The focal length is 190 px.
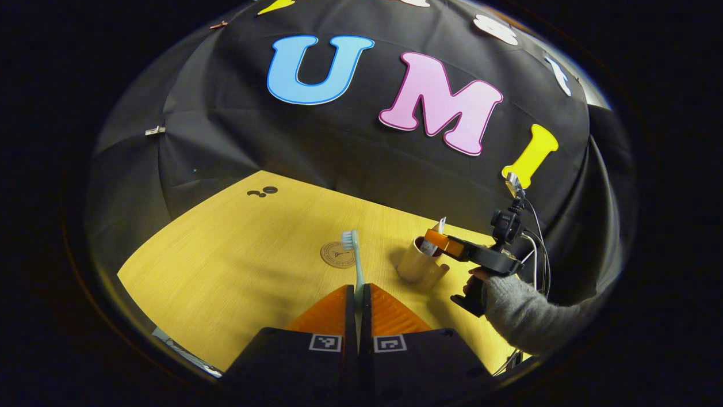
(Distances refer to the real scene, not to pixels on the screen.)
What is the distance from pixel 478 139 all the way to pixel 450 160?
133 mm

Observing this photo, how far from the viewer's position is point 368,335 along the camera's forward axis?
7.0cm

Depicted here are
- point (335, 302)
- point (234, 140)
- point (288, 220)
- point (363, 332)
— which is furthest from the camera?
point (234, 140)

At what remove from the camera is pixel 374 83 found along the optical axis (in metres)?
0.423

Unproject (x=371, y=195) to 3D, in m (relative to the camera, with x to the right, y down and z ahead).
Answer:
(0.038, -0.033, 0.670)

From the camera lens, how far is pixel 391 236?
1.749 ft

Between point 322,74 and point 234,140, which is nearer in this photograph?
point 322,74

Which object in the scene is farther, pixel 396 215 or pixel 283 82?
pixel 396 215

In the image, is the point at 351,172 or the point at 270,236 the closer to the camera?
the point at 270,236

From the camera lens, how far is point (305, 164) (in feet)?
2.056

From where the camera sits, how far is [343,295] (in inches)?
4.48

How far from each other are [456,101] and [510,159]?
0.305 meters

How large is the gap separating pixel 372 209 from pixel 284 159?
38.5cm

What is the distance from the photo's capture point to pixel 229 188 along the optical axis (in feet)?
1.726

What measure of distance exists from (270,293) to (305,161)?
0.500 meters

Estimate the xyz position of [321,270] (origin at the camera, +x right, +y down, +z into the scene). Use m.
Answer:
(-0.084, 0.159, 0.355)

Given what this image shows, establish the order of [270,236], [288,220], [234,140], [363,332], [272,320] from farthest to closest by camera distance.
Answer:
[234,140] > [288,220] > [270,236] > [272,320] > [363,332]

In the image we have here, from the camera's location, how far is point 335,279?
1.125 ft

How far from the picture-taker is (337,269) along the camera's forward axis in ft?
1.214

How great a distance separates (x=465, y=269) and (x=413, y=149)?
0.450 metres

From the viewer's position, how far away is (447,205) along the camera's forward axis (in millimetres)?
642

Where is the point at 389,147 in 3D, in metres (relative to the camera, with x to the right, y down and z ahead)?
(0.086, -0.200, 0.545)

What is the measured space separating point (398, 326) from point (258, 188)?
0.642 metres
